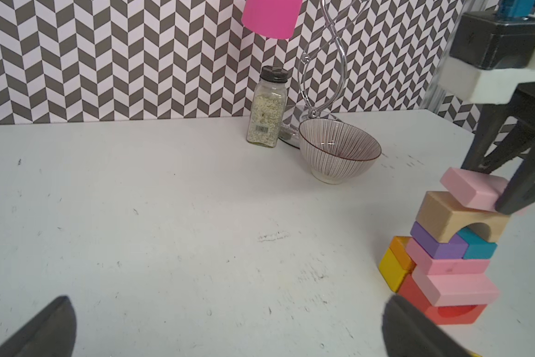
The distance separating the top pink slab @ 476,190 from the fingertips is 24.7 cm.
Relative to the jaws, the side-to-side position of the spice jar @ 270,93 is 7.7 cm to the right.
Lining my fingers up with the purple block @ 452,249 takes a sideways move of 19.4 cm to the right.
Counting only the direction the gripper points, the purple block @ 452,249 is ahead of the jaw tips by 13.1 cm.
